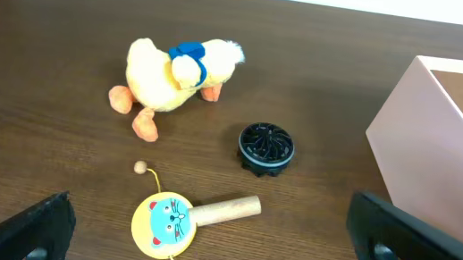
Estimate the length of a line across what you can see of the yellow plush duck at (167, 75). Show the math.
Actual size ≈ 13.7 cm
Edge pixels: (115, 110), (222, 40)
Size in pixels = √((222 - 115)² + (110 - 40)²) = 128 px
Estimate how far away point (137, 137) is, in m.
0.294
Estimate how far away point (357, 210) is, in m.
0.090
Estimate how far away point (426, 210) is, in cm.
22.1
